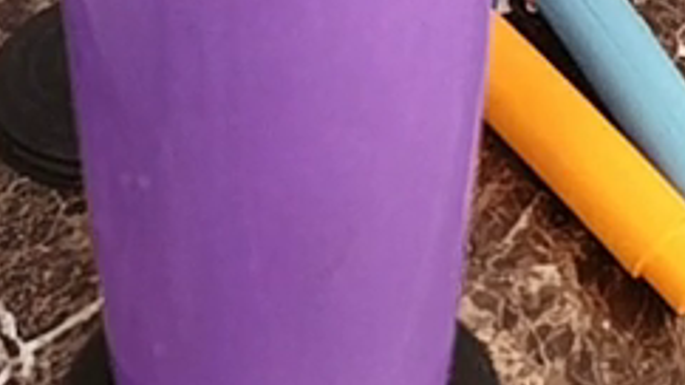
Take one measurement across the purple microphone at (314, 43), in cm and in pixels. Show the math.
True size ≈ 3.2 cm
Edge pixels: (69, 43), (485, 43)
Size in the image = 485 − 69 = 416 px
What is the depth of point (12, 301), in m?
0.321
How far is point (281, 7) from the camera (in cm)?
6.1
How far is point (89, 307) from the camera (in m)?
0.320
